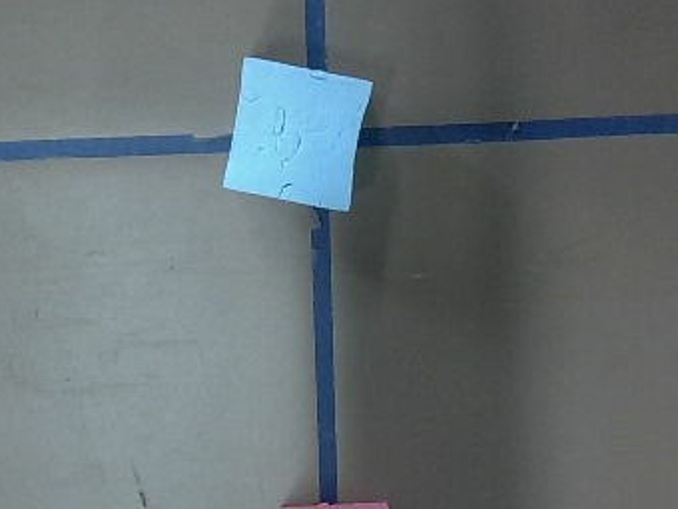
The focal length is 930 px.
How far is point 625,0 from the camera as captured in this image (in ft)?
1.534

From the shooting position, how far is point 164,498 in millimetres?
511

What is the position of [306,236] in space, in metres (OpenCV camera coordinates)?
(-0.017, -0.009, 0.484)

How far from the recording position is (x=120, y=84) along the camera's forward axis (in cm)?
46.6

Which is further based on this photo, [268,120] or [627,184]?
[627,184]

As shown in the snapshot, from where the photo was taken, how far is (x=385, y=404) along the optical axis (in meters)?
0.511

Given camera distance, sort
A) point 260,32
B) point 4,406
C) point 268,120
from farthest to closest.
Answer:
point 4,406
point 260,32
point 268,120

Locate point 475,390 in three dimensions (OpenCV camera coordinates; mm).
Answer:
(75, 74, 514)

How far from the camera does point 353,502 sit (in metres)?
0.521

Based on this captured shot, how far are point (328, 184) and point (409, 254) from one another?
0.265 feet

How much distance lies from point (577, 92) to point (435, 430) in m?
0.195

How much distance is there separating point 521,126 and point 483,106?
0.072 feet

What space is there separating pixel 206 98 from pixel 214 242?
2.89 inches

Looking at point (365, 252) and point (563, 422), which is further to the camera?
point (563, 422)

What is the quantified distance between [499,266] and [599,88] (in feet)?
0.340

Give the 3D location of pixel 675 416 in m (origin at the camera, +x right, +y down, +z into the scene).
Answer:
(0.186, 0.090, 0.524)

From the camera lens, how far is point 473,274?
49.7 centimetres

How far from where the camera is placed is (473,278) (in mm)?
497

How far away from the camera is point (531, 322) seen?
0.506m

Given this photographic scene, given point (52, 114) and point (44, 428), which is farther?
point (44, 428)

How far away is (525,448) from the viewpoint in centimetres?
52.5

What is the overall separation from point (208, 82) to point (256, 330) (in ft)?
0.429

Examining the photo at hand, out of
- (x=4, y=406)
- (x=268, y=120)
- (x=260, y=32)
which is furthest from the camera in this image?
(x=4, y=406)
